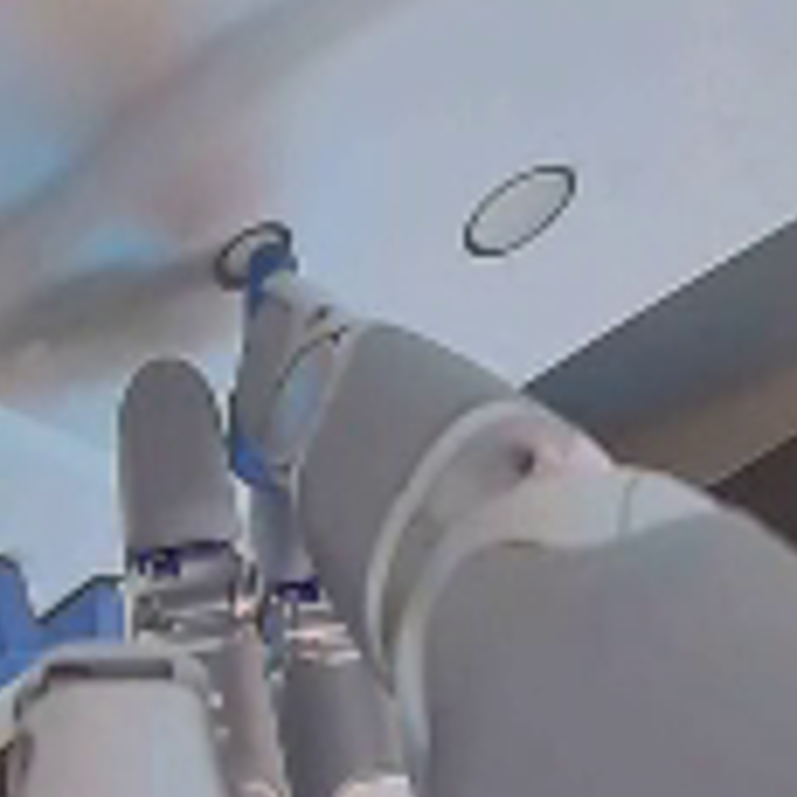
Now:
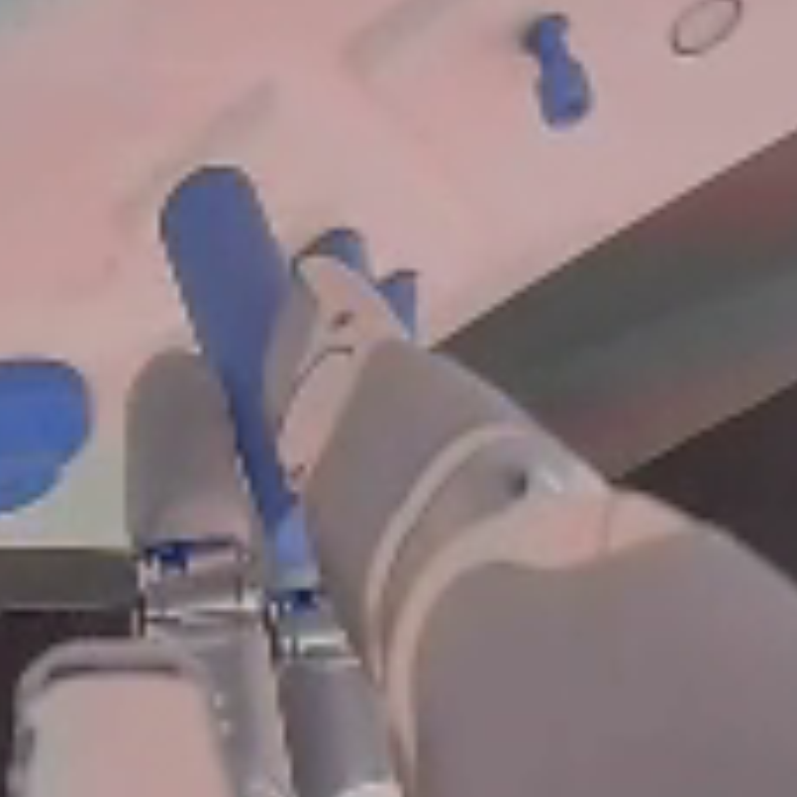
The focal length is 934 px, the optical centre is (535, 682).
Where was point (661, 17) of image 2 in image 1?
[458, 209]
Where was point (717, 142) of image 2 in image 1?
[533, 350]
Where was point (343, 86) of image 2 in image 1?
out of view
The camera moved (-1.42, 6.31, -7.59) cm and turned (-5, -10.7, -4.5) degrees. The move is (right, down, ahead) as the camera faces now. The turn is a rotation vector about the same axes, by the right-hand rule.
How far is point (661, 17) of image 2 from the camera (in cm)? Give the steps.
Same point in image 1: (458, 209)
Lens distortion: too large to triangulate
Estimated depth ≈ 22.1 cm
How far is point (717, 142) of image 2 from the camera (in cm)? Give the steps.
Same point in image 1: (533, 350)
Lens distortion: too large to triangulate
Estimated depth ≈ 30.2 cm
